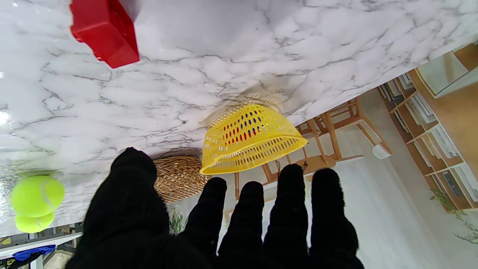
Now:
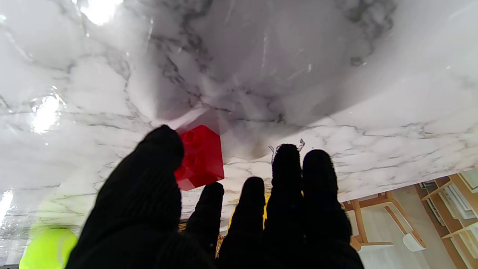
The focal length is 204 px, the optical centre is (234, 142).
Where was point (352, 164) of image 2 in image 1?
[306, 56]
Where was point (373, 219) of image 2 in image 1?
[346, 137]
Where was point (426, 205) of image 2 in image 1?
[393, 117]
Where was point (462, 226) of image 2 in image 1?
[424, 130]
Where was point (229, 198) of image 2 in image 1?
[197, 119]
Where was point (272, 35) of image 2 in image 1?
out of view
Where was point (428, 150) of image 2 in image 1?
[378, 32]
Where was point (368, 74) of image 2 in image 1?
out of view
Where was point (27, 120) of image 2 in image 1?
out of view
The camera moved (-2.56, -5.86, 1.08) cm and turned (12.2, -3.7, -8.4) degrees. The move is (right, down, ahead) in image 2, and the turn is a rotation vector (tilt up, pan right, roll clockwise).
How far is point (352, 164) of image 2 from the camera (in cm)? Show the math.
Same point in image 1: (306, 56)
Lens distortion: small
Corrected for the turn = (306, 56) rotated by (-12.2, 3.7, 8.4) degrees = (325, 114)
Shift in y = 114 - 164 = -50 px
Pixels from centre = 114 - 142 = -28 px
Depth = (focal length * move down - pixels from centre * move ahead) / shift = (204 * (-5.86) - (-28) * 1.08) / (-50) = (-1195.44 - (-30.24)) / (-50) = -1165.2 / (-50) = 23.3 cm
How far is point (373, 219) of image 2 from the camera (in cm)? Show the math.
Same point in image 1: (346, 137)
Lens distortion: small
Corrected for the turn = (346, 137) rotated by (-12.2, 3.7, 8.4) degrees = (363, 200)
Shift in y = 200 - 219 = -19 px
Pixels from centre = 200 - 142 = 58 px
Depth = (focal length * move down - pixels from centre * move ahead) / shift = (204 * (-5.86) - 58 * 1.08) / (-19) = (-1195.44 - 62.64) / (-19) = -1258.08 / (-19) = 66.2 cm
